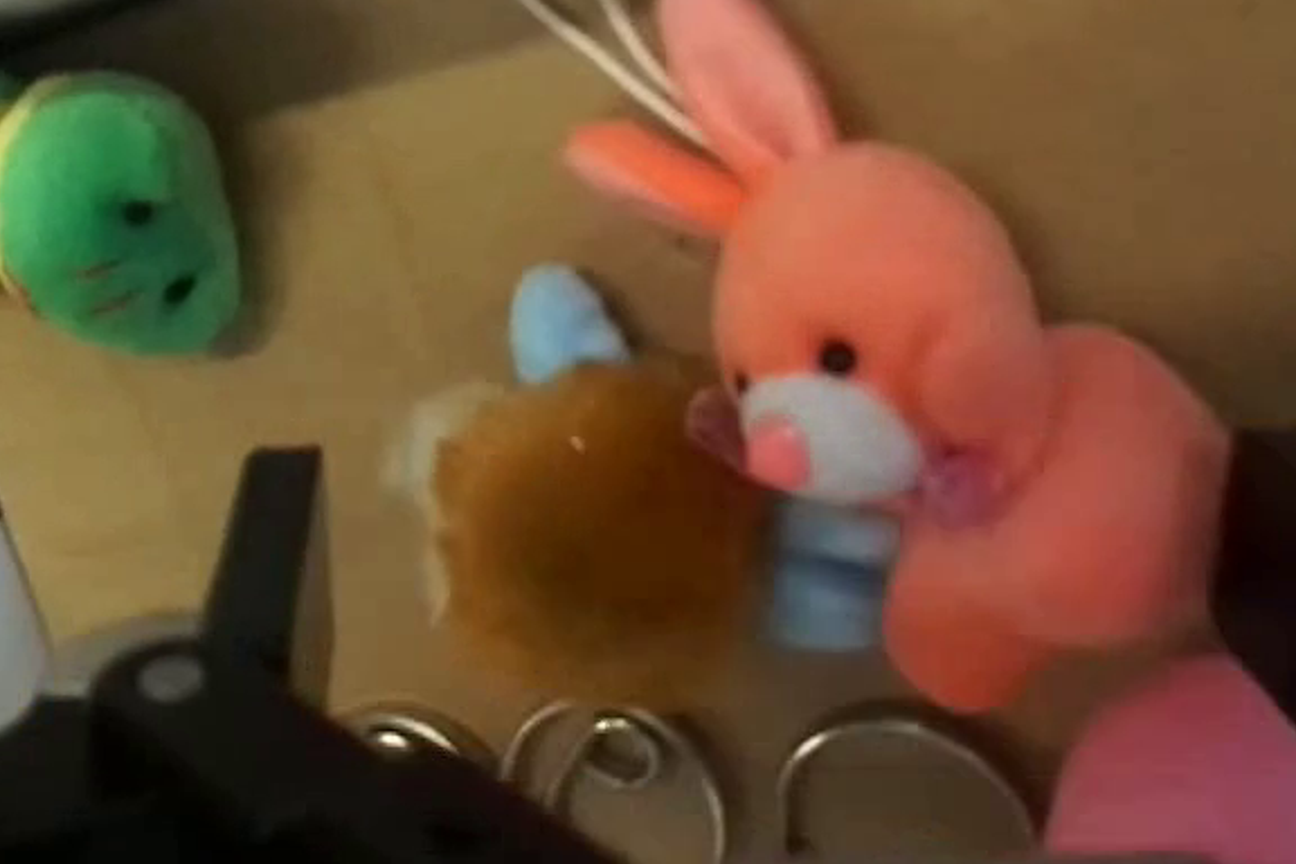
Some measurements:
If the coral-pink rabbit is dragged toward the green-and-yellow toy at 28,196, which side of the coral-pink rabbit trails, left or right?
right

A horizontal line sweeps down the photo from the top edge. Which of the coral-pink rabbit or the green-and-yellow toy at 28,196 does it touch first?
the green-and-yellow toy

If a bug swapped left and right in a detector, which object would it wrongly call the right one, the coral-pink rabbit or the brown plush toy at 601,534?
the brown plush toy

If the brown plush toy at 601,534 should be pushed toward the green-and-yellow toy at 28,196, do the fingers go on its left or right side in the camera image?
right

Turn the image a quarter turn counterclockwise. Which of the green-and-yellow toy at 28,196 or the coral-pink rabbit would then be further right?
the coral-pink rabbit

